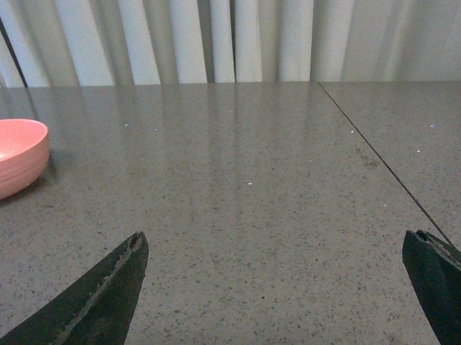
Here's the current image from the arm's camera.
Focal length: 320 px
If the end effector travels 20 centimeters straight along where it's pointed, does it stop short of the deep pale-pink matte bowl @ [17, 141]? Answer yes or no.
Yes.
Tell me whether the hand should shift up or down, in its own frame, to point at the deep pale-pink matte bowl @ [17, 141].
down
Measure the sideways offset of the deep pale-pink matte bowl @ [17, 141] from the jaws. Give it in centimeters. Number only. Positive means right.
-29.2
